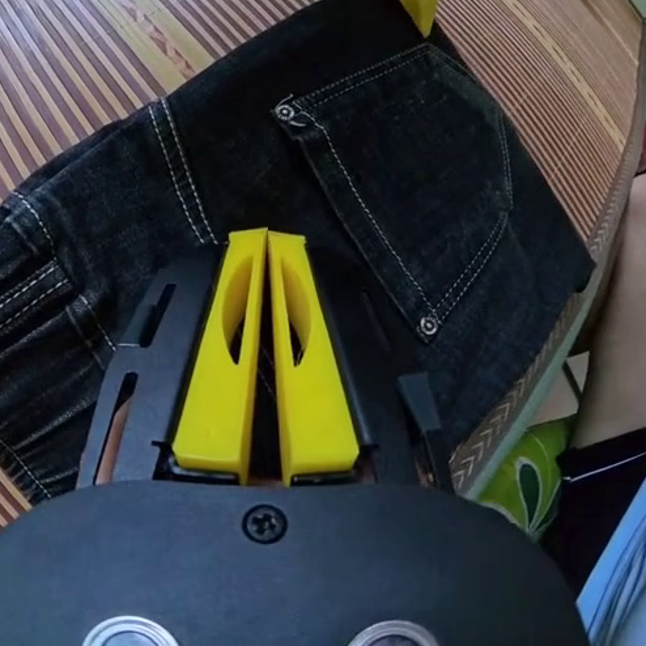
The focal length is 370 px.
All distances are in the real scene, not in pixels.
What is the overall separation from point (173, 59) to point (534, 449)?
0.775 m

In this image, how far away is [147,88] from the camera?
215mm

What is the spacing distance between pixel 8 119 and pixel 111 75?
0.298 ft

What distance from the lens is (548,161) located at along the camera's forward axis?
37.7 cm

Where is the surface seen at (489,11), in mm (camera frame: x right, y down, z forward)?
(268, -420, 376)

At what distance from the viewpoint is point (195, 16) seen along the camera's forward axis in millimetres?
229

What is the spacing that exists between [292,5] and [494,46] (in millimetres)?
285

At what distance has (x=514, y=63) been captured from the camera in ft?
1.237

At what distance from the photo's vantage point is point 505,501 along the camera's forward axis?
1.821 feet

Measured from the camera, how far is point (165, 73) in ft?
0.723

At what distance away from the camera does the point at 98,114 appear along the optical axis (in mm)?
202

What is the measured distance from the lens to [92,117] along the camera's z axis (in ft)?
0.657

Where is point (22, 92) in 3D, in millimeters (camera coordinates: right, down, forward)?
(-229, -167, 178)

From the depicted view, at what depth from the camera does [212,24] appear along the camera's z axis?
23.5 cm

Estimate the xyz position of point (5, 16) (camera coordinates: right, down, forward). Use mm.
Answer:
(-279, -261, 162)
